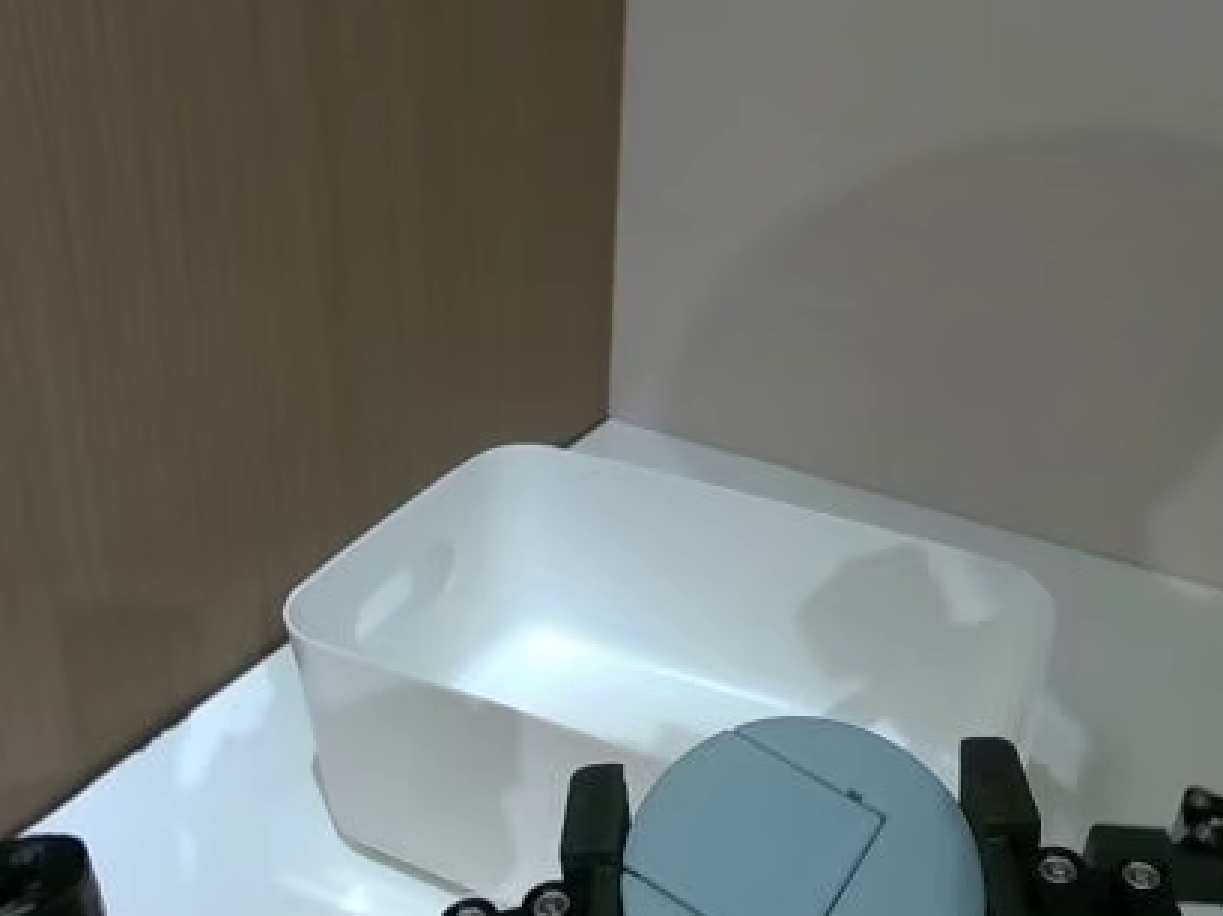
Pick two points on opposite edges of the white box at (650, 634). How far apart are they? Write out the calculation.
Actual size ≈ 29.4 cm
Edges: (315, 721), (971, 552)
Size in the image = √((971 − 315)² + (721 − 552)²) = 677 px
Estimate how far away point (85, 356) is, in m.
0.475
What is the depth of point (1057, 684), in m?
0.670
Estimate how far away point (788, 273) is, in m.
0.811
